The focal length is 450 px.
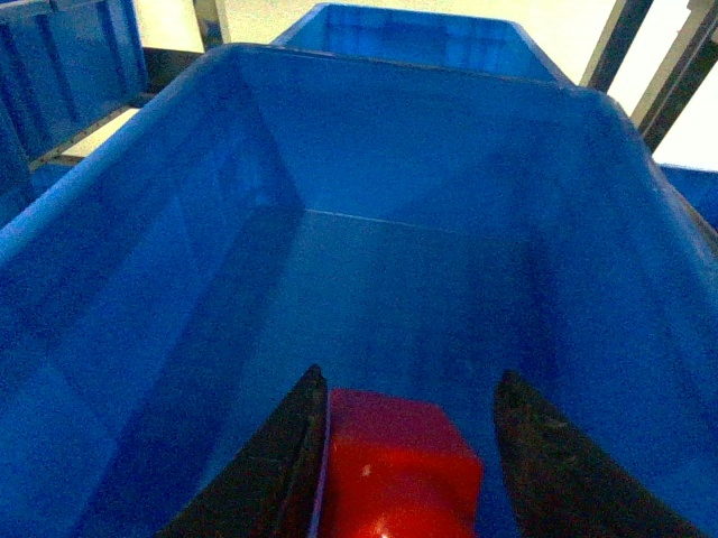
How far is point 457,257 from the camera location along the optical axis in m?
0.440

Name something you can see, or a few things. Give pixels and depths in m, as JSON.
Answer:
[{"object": "red block", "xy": [399, 464], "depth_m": 0.082}, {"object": "big blue crate", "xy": [169, 224], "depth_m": 0.297}]

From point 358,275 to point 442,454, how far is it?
33.9cm

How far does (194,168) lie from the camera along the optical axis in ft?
1.054

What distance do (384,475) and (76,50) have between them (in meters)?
0.772

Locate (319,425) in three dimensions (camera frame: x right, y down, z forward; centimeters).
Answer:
(-0.8, 2.7, 8.5)

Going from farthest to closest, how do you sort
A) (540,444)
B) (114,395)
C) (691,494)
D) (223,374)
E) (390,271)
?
(390,271) > (223,374) > (114,395) > (691,494) > (540,444)

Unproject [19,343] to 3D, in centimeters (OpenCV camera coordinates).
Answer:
(-14.3, 2.6, 18.8)

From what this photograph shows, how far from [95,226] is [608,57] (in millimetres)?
777

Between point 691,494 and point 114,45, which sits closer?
point 691,494

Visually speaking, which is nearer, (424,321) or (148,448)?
(148,448)

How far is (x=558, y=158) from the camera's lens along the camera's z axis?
1.245 feet

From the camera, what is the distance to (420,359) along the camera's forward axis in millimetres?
361

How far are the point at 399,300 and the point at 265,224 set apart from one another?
15.6cm

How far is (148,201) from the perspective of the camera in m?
0.269

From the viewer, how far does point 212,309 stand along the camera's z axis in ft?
1.225

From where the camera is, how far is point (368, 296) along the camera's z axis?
1.322 ft

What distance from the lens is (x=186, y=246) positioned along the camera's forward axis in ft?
1.066
